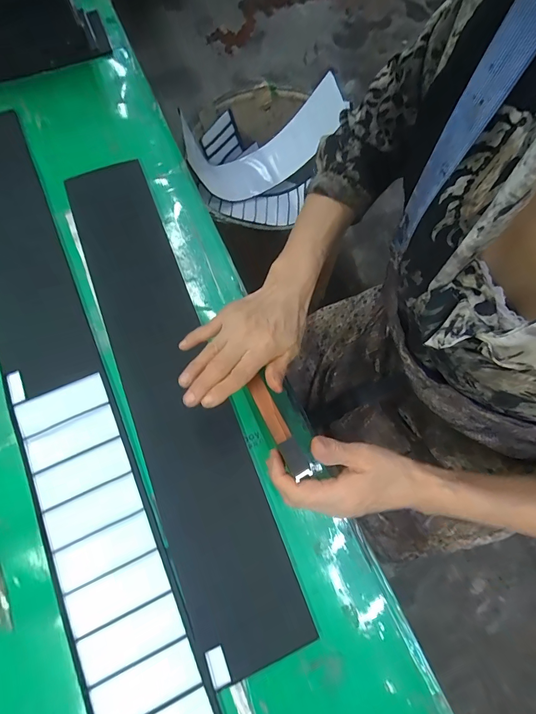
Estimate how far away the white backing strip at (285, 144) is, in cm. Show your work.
Endpoints: (185, 149), (348, 104)
Real size: about 39.4 cm
Size in the image = sqrt((348 - 185)^2 + (149 - 104)^2) = 169 px
Focal length: about 350 px
Distance = focal length * real size / size in the image = 350 * 39.4 / 169 = 81.6 cm
